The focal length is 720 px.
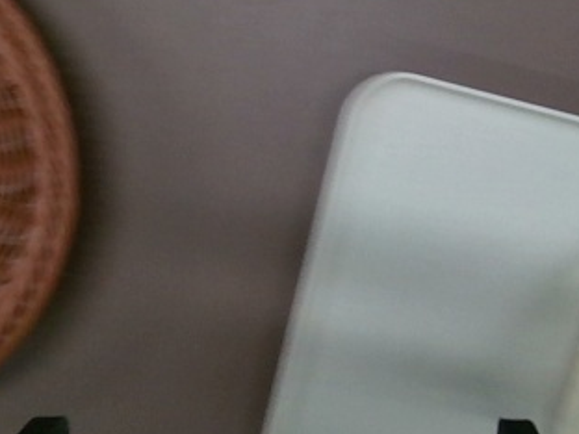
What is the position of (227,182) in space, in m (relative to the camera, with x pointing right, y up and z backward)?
(-0.037, 0.021, -0.439)

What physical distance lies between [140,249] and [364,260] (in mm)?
138

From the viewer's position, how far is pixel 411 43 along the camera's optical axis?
41.5 centimetres

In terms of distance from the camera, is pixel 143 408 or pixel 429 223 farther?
pixel 143 408

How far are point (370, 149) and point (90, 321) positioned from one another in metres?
0.205

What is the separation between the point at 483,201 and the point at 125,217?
0.217 meters

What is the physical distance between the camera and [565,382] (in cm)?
43.3

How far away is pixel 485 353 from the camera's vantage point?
436 mm

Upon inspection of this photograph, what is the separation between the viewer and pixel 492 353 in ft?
1.428

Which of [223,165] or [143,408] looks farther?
[143,408]

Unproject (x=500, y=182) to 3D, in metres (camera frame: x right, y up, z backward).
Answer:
(0.126, 0.020, -0.420)

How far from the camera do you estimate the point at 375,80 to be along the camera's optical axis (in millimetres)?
412

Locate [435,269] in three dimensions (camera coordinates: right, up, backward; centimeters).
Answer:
(8.9, -3.2, -43.2)

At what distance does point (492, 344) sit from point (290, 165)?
164 mm

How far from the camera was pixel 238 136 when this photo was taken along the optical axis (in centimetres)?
43.4

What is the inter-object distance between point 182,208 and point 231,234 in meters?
0.033

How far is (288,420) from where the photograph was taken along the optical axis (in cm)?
45.4

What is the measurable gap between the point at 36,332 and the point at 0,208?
0.082m

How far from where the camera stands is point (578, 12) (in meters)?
0.401

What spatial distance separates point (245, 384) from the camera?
0.457 m
